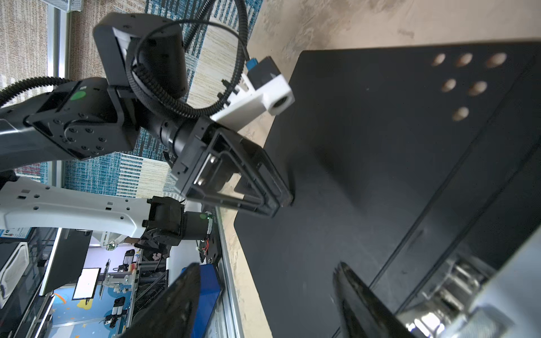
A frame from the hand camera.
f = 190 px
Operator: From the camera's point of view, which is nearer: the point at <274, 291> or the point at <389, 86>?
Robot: The nearer one is the point at <389, 86>.
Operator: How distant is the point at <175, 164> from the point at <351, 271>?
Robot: Close to 163 mm.
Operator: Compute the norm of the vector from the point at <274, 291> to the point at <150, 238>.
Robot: They're about 290 mm apart.
